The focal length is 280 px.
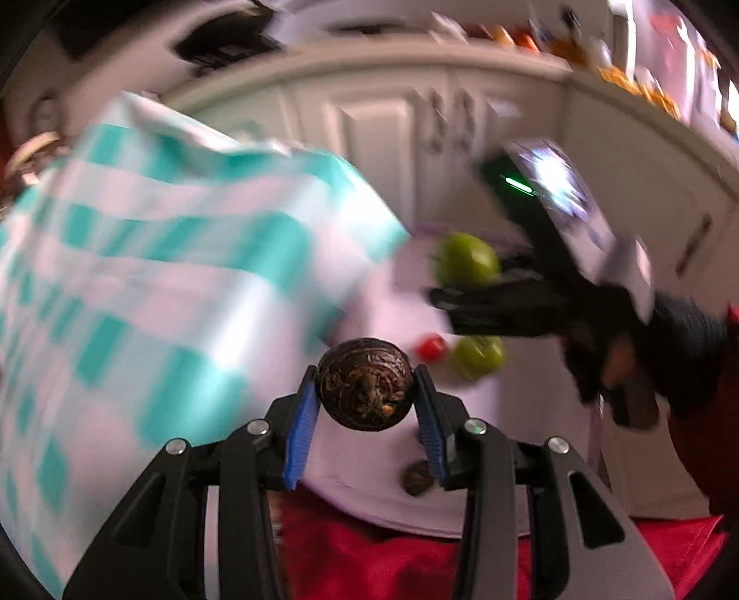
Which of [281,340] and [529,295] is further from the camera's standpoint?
[281,340]

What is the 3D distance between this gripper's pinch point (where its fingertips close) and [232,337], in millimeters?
72

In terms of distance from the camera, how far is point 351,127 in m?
0.44

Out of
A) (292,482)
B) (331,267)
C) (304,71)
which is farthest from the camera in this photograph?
(304,71)

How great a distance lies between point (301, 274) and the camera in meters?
0.19

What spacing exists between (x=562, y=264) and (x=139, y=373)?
0.746 feet

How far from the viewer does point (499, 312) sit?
14.4 cm

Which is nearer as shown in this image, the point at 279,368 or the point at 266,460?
the point at 266,460

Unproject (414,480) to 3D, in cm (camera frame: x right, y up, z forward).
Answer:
(4.8, -18.3, 25.1)

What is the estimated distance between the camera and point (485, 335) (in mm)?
160

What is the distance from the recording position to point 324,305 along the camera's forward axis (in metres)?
0.23

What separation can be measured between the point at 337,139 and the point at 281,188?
31.8cm

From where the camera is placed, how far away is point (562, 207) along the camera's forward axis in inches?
4.33

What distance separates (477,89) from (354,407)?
1.890 feet

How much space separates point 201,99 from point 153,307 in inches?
16.16

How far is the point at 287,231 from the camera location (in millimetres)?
184

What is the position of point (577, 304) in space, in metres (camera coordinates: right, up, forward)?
(0.102, 0.000, 0.111)

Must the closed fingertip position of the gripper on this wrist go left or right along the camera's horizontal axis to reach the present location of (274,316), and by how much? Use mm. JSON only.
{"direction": "left", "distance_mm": 56}

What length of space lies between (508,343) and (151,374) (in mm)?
380

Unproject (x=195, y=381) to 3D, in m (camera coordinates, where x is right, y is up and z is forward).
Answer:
(-0.083, -0.037, 0.116)

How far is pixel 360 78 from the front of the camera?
0.37 meters

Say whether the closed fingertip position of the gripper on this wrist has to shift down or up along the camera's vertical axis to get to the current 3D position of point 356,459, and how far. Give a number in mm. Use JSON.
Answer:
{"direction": "down", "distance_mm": 136}

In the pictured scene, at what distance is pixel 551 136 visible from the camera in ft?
1.54

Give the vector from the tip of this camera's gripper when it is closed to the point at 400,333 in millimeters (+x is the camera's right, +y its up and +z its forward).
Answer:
(44, -5, 249)

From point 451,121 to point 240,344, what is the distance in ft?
1.76

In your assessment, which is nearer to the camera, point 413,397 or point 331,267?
point 413,397

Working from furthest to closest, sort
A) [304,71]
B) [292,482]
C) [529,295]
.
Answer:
[304,71] > [529,295] > [292,482]
